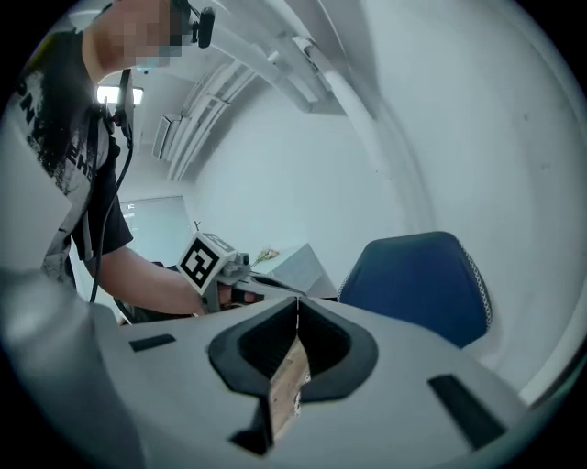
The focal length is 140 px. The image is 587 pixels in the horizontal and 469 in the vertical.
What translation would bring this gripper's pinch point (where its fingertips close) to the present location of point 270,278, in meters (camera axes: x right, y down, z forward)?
(-0.039, 0.031, 0.132)

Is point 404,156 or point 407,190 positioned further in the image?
point 407,190

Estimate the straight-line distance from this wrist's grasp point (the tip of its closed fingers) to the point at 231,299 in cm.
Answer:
12.4

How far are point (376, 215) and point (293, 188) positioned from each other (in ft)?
2.67

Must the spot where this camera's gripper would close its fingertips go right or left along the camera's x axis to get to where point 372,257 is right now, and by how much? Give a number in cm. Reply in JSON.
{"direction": "right", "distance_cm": 25.6}

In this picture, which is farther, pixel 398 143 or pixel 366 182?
pixel 366 182

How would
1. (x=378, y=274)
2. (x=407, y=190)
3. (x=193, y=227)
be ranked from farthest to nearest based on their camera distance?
1. (x=193, y=227)
2. (x=407, y=190)
3. (x=378, y=274)

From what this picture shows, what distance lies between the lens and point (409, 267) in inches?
12.15

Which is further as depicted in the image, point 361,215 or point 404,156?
point 361,215

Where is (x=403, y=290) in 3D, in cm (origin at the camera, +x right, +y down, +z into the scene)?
(30.3, 16.6, 31.7)

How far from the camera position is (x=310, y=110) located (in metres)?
1.08

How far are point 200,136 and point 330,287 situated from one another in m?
2.71

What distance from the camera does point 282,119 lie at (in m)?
1.24

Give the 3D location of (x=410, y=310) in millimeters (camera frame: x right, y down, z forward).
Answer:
(325, 224, 294)

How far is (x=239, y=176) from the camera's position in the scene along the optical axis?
5.600 feet

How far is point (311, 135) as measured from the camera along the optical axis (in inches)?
45.16

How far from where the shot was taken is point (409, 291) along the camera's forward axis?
30.0 centimetres

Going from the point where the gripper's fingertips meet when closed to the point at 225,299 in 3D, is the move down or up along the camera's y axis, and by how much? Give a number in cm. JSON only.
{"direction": "down", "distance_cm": 4.4}

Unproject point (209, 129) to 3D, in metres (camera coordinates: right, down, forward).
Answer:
(-1.255, -1.500, 1.555)

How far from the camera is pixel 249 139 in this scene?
1503 mm

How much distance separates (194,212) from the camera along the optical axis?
2453 millimetres

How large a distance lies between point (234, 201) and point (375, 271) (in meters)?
1.94

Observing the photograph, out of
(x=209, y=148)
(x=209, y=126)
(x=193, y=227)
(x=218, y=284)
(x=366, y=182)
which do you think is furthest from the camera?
(x=193, y=227)

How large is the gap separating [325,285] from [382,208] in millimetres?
957

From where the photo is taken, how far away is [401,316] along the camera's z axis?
1.044 feet

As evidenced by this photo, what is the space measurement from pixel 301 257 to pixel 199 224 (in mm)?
2380

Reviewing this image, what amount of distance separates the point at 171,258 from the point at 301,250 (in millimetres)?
2360
